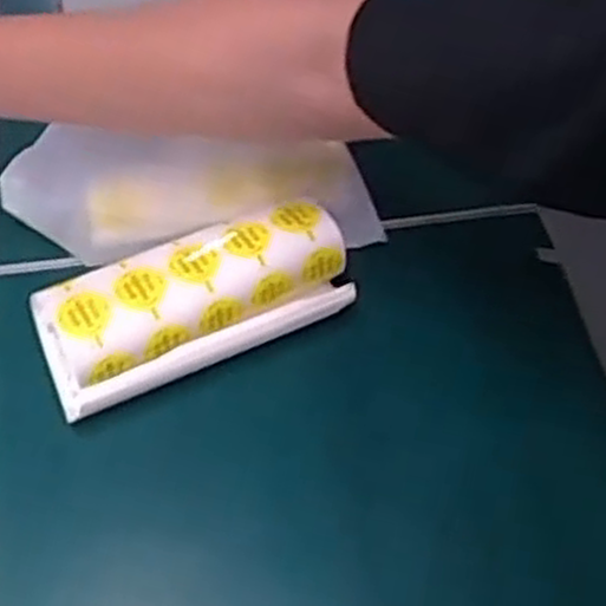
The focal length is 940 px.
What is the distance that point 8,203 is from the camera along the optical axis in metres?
0.547

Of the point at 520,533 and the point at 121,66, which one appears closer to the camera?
the point at 121,66

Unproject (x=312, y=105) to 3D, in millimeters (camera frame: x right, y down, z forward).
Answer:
(4, -93, 437)

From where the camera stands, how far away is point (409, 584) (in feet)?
1.617

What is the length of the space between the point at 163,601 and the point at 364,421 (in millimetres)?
142

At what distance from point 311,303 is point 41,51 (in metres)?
0.197

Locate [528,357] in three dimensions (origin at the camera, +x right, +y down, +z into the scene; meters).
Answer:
(0.129, 0.030, 0.546)

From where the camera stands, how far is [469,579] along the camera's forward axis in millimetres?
494

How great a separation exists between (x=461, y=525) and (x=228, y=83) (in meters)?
0.260

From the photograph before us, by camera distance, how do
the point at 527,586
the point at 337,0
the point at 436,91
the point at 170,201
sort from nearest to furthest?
the point at 436,91, the point at 337,0, the point at 527,586, the point at 170,201

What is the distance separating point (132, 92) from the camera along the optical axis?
17.62 inches

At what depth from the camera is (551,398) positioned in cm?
53.2

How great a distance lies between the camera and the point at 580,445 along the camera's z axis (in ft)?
1.708

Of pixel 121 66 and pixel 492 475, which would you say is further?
pixel 492 475

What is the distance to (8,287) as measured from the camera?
560mm

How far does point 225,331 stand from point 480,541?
173 millimetres

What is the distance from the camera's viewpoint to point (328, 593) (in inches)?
19.18

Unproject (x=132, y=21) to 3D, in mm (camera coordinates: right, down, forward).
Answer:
(-83, -137, 445)

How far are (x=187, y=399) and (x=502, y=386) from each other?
0.176 m

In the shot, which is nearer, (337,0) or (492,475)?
(337,0)

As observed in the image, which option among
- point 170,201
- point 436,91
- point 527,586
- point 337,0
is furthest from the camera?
point 170,201

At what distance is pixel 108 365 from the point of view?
1.582 ft

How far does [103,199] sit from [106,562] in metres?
0.204
